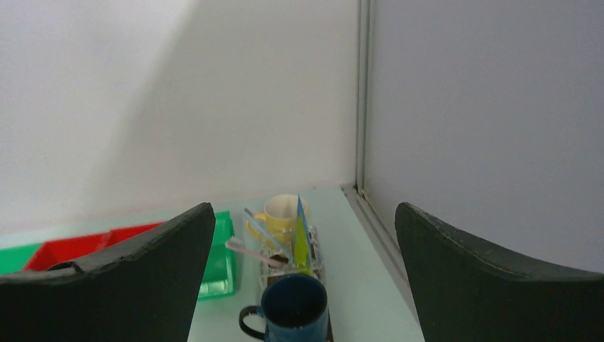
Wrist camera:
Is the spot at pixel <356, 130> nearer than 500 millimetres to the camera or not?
No.
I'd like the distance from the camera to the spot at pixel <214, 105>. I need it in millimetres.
The depth is 729 millimetres.
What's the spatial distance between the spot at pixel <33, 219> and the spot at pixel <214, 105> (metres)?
~0.552 metres
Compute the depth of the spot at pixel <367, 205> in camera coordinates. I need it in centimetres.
Its depth is about 80.8 centimetres.
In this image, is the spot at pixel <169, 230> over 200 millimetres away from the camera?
No.
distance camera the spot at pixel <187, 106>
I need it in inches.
Its depth is about 28.3 inches.
